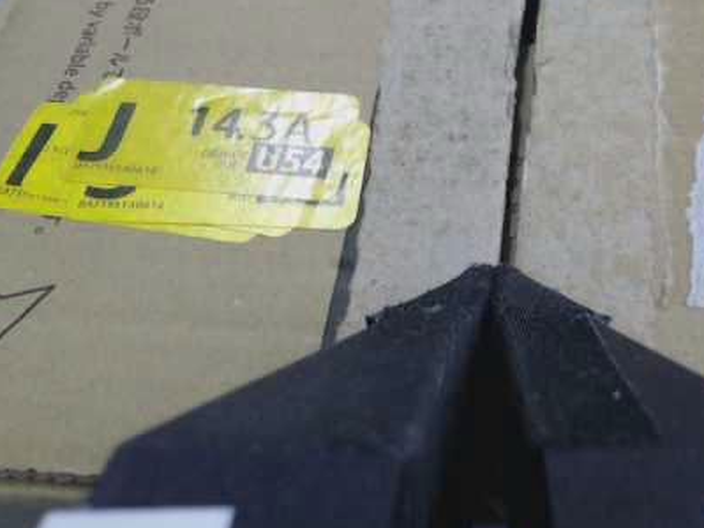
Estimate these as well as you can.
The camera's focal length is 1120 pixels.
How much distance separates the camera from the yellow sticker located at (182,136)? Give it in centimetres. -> 19.8
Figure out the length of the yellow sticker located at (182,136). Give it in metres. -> 0.051
